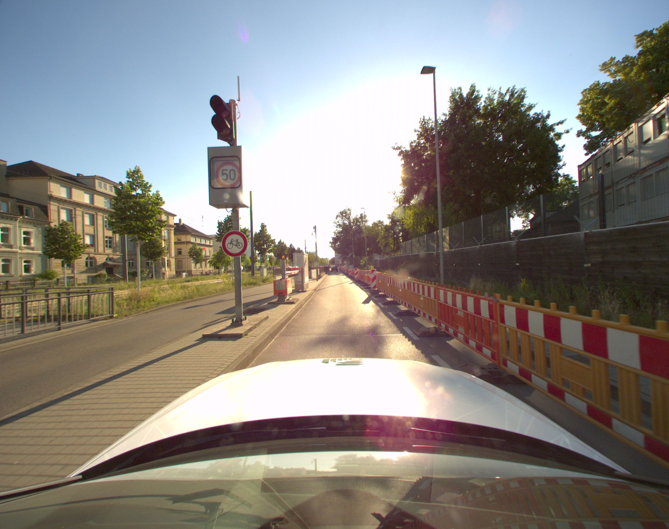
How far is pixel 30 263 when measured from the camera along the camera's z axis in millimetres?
35144

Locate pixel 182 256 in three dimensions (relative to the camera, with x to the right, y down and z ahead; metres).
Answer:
(-45.35, -1.73, 72.54)

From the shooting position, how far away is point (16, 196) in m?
37.1

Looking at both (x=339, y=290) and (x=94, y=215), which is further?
(x=94, y=215)

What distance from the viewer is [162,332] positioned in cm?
596

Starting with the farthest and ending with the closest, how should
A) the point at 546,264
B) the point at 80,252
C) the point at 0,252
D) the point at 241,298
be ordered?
the point at 0,252
the point at 80,252
the point at 241,298
the point at 546,264

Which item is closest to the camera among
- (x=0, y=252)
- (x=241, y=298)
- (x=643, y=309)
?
(x=643, y=309)

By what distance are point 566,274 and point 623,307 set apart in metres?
2.03

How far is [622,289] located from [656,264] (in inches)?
30.9

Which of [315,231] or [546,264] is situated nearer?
[546,264]

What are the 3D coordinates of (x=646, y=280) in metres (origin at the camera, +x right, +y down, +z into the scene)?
(6.44, 0.36, 5.23)

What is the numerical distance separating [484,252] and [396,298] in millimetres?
4982

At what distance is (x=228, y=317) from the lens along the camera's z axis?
6.98m

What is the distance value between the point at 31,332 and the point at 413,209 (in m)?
45.9

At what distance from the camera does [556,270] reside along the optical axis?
7.44m

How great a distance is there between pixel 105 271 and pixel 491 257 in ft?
201

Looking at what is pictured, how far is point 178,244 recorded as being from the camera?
72530mm

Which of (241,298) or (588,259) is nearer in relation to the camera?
(588,259)

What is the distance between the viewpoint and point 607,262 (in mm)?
5958

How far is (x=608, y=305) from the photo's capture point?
539 centimetres

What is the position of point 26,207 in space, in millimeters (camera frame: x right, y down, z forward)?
(-42846, -7538, 34313)

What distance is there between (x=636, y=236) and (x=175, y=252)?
86.1m

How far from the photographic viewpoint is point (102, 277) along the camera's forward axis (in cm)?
4165
